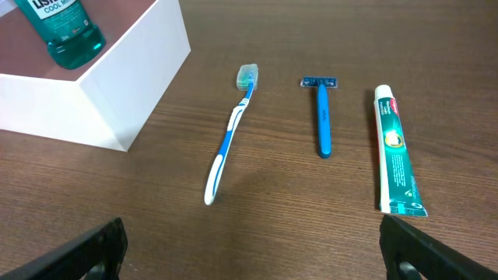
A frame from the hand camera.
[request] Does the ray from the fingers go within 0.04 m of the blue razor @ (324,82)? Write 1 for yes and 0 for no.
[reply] 0
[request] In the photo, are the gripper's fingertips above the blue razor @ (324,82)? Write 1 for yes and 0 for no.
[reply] 0.
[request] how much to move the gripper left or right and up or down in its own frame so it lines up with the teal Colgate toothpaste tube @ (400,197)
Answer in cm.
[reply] Move 12.7 cm right and 5.9 cm down.
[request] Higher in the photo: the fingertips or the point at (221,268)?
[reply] The fingertips are higher in the photo.
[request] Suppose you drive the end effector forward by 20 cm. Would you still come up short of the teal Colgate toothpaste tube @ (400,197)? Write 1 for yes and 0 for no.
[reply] 0
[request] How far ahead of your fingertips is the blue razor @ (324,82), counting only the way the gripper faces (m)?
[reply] About 0.236 m along the axis.
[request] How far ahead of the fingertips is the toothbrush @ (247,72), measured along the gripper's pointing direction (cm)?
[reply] About 25.7 cm, forward only.
